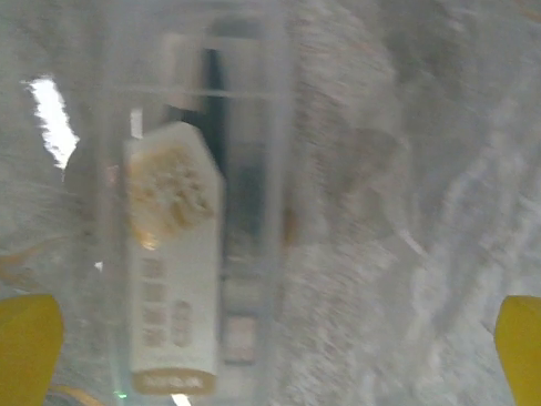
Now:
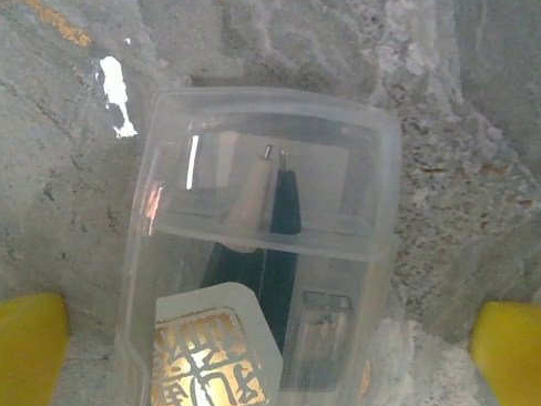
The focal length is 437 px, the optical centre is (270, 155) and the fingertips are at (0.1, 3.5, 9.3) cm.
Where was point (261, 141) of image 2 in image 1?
[191, 31]
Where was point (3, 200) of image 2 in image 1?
out of view
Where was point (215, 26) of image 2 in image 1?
out of view
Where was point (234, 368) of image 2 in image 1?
[188, 190]
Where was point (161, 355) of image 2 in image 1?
[132, 186]
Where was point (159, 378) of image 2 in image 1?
[132, 207]
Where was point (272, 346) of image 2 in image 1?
[215, 170]
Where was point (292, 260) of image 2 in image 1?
[222, 104]
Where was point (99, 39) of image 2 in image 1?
out of view
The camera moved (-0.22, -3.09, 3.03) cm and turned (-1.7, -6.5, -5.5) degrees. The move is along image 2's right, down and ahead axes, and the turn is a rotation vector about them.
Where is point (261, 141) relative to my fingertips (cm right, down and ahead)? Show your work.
In image 1: (191, 31)
Lens distortion: small
Without the rotation = (191, 31) rotated by (1.7, 6.5, 5.5) degrees = (254, 14)
Parallax in y = 14 - 141 = -127 px
Pixels from centre = 14 - 155 = -141 px
Depth = (focal length * move down - pixels from centre * move ahead) / parallax = (437 * (-3.09) - (-141) * 3.03) / (-127) = (-1350.33 - (-427.23)) / (-127) = -923.1 / (-127) = 7.3 cm
Right of the camera = (x - centre x) * depth / focal length = (261 - 270) * 7.3 / 437 = -0.2 cm
Down from the camera = (y - centre y) * depth / focal length = (141 - 155) * 7.3 / 437 = -0.2 cm
From the fingertips = (right, down, depth) - fingertips = (-0.2, -0.2, 7.3) - (0.1, 3.5, 9.3) = (-0.3, -3.7, -2.0) cm
Would closing now pinch that exact spot? no
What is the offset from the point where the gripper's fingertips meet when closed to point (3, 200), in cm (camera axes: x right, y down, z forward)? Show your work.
In image 1: out of view, so can't triangulate
Depth: about 8.6 cm
Right of the camera = (x - centre x) * depth / focal length = (3 - 270) * 8.6 / 437 = -5.3 cm
Down from the camera = (y - centre y) * depth / focal length = (200 - 155) * 8.6 / 437 = 0.9 cm
From the fingertips = (right, down, depth) - fingertips = (-5.3, 0.9, 8.6) - (0.1, 3.5, 9.3) = (-5.4, -2.6, -0.7) cm
Would closing now pinch that exact spot? no
